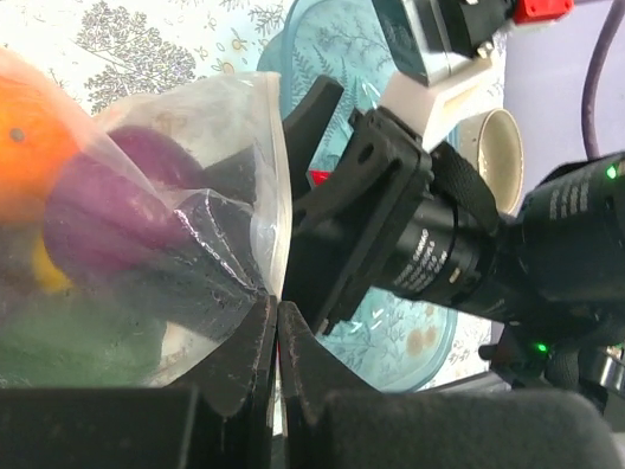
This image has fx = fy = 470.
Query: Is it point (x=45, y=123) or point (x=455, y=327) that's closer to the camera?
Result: Point (x=45, y=123).
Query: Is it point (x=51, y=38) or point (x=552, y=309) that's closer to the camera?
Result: Point (x=552, y=309).
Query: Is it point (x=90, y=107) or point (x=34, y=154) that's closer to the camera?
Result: Point (x=34, y=154).
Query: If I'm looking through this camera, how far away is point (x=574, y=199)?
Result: 187 mm.
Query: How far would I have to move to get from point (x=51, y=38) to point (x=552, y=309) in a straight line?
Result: 329 mm.
